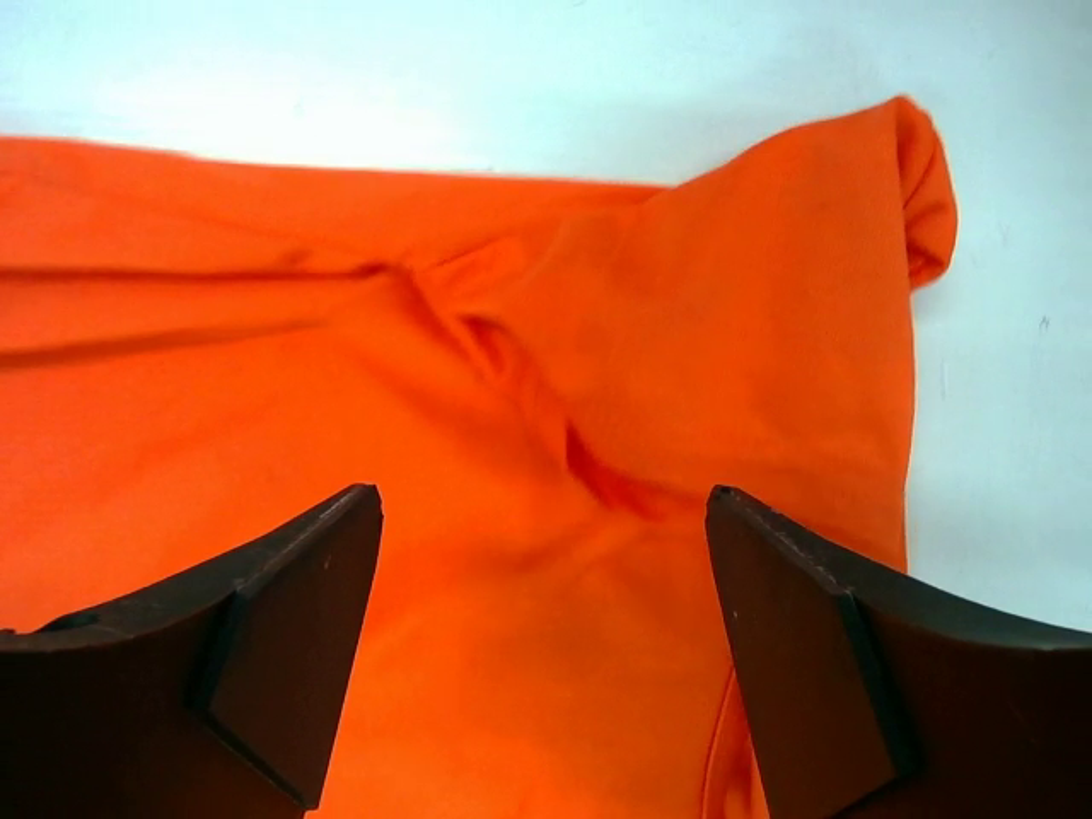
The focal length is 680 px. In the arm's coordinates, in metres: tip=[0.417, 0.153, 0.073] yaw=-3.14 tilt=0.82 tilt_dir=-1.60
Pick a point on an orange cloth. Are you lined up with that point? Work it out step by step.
Orange cloth: at (248, 350)
Where the gripper would land, going straight down: (537, 464)
Gap right in the image ≈ -0.094 m
Gap up in the image ≈ 0.037 m
Image right, in the arm's axes = (cos(yaw), sin(yaw)) = (cos(-3.14), sin(-3.14)) = (-1.000, -0.002)
Image up, in the arm's axes = (-sin(yaw), cos(yaw)) = (0.002, -1.000)
Move = gap right * image right + gap up * image up = -0.094 * (-1.000, -0.002) + 0.037 * (0.002, -1.000) = (0.094, -0.037) m
Goal = tip + move = (0.417, 0.153) + (0.094, -0.037) = (0.511, 0.116) m
Distance to move = sqrt(0.094^2 + (-0.037)^2) = 0.101 m
Lined up (within 0.02 m)? 0.101 >= 0.02, so no
